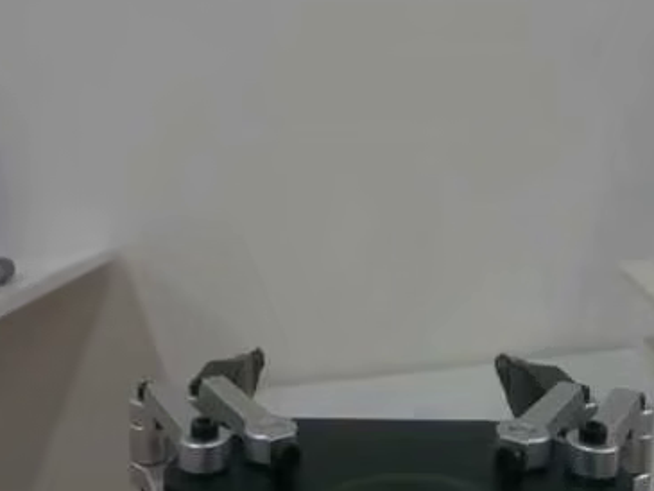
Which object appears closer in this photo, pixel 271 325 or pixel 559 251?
pixel 559 251

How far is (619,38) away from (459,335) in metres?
0.40

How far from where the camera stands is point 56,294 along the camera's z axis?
81.4cm

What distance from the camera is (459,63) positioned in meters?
0.68

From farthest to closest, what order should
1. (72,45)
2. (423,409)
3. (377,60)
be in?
(72,45) → (377,60) → (423,409)

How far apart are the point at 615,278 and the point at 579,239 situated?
0.215 ft

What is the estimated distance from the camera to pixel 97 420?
2.773 ft

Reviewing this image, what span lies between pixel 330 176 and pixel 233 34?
206 millimetres

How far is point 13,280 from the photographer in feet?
2.14

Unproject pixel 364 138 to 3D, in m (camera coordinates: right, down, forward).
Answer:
(0.046, -0.129, 0.709)

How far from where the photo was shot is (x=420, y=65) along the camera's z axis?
68.2 cm

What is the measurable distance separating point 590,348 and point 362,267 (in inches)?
11.68

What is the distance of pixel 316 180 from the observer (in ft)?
2.39

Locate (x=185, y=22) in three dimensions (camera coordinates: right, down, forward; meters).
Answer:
(-0.171, -0.271, 0.716)

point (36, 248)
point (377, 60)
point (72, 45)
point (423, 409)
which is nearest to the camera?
point (423, 409)

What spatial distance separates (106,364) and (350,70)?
51.0 centimetres

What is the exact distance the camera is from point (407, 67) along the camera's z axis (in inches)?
26.97

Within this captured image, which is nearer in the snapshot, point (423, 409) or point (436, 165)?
point (423, 409)

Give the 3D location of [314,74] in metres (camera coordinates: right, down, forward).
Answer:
(-0.014, -0.205, 0.704)

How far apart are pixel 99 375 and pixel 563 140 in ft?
2.22

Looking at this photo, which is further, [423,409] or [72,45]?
[72,45]

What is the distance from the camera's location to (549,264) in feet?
2.31

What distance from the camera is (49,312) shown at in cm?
82.2
